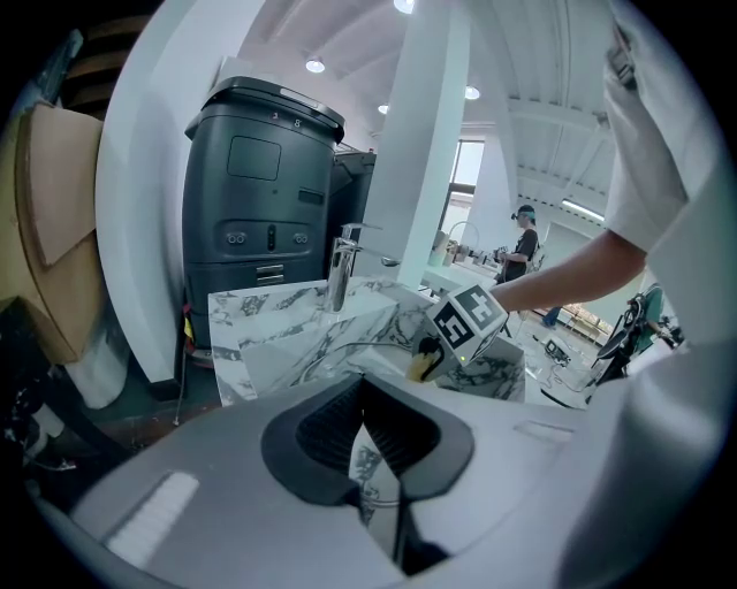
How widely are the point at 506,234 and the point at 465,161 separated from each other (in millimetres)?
2628

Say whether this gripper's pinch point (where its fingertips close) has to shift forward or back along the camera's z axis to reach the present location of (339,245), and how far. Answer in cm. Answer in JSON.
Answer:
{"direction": "forward", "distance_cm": 19.3}

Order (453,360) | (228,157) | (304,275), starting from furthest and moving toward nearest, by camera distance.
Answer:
1. (304,275)
2. (228,157)
3. (453,360)

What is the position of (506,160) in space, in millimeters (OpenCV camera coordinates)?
(2382, -2213, 2008)

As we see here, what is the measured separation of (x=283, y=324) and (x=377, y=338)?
10.63 inches

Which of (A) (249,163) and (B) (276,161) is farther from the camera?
(B) (276,161)

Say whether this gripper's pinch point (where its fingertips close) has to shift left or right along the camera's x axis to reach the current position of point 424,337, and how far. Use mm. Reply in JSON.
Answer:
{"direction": "right", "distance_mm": 99}

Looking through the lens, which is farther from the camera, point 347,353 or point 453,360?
point 347,353

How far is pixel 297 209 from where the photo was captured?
0.570m

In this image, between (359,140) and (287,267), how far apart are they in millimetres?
6540

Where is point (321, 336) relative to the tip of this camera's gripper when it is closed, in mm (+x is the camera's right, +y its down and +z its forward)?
(-87, 30, 201)

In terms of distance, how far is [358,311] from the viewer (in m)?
0.384

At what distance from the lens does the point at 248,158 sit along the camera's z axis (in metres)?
0.377

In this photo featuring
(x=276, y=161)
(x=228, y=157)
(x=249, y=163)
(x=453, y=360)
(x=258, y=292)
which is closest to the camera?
(x=453, y=360)

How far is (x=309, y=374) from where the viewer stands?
33.2 cm

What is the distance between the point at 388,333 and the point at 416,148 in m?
0.617

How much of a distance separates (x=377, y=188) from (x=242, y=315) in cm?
63.7

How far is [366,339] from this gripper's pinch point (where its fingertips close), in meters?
0.332

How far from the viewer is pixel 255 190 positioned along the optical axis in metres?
0.437

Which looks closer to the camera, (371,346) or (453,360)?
(453,360)

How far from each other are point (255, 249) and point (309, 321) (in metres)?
0.388

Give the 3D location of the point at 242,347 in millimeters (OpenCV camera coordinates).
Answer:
(-171, 79, 209)

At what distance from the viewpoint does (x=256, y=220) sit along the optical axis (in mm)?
480

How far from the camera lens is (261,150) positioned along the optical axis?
1.284 ft

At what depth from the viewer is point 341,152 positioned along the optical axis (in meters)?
0.865

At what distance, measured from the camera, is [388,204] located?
0.599 meters

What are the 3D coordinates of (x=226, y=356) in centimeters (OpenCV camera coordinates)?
(-14.3, 6.7, 14.6)
